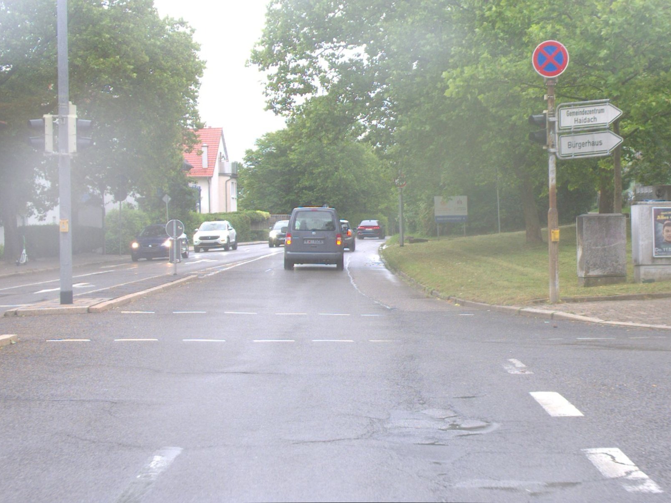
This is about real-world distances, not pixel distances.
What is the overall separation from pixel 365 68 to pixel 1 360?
3326cm

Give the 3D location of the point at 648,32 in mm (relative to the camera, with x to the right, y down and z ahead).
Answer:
(5921, -4121, 27072)

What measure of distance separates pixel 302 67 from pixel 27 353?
32.2 meters

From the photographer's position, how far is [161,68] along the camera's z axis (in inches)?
2507

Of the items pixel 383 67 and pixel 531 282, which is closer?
pixel 531 282

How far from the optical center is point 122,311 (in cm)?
2185

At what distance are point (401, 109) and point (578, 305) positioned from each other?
21.5 metres

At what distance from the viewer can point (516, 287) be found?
1051 inches

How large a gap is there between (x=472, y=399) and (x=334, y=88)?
3626 cm

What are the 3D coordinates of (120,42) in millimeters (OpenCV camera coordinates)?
(-7806, -7524, 52226)

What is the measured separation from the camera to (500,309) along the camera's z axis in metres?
23.6

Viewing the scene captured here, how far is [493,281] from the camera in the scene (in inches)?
1129

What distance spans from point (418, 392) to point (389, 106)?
31.2 metres

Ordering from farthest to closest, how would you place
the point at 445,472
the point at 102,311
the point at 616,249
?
the point at 616,249, the point at 102,311, the point at 445,472

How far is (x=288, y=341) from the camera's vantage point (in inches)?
674

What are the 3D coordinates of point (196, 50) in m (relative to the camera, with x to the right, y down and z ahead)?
(-5.41, -7.78, 55.91)

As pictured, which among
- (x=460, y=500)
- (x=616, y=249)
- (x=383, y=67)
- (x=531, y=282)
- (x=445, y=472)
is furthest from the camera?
(x=383, y=67)

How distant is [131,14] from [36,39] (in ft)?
13.3

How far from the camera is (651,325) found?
1996 centimetres

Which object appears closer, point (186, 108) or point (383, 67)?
point (383, 67)

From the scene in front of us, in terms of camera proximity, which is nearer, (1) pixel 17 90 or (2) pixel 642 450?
(2) pixel 642 450

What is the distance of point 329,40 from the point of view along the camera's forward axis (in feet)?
144

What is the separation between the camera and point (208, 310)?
22032 mm
